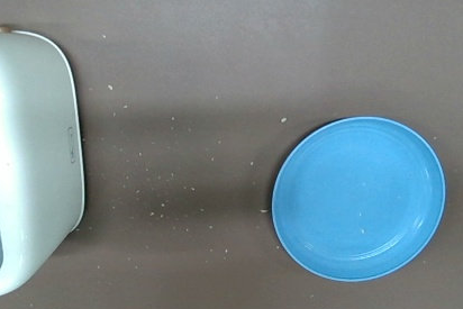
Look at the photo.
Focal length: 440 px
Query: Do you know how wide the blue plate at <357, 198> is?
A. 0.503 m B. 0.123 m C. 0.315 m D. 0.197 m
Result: D. 0.197 m
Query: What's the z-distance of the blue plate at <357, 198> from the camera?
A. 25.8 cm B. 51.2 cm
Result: B. 51.2 cm
